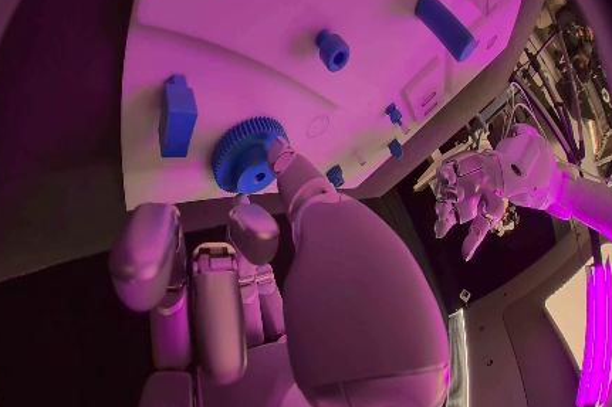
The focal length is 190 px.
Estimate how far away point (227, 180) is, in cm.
12.9
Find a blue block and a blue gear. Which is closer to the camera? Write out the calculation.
Blue block: at (179, 112), depth ≈ 5.8 cm
Blue gear: at (239, 159), depth ≈ 11.9 cm
Comparison: 5.8 < 11.9
Answer: blue block
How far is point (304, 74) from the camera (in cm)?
8.9
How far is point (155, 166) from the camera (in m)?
0.097
